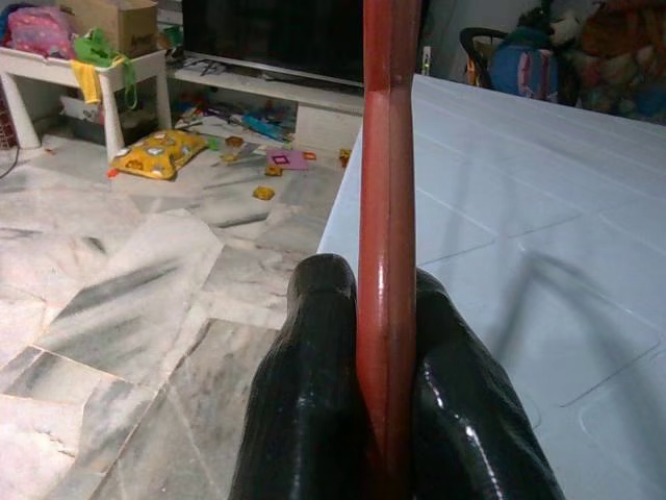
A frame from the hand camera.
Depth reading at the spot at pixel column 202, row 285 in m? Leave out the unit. 1.206
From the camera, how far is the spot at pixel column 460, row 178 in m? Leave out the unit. 0.409
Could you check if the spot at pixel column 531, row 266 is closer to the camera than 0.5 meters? Yep.
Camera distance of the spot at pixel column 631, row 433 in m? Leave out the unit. 0.196
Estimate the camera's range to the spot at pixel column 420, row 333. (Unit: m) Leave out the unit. 0.068
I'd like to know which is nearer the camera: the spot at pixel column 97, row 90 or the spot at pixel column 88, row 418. spot at pixel column 88, row 418
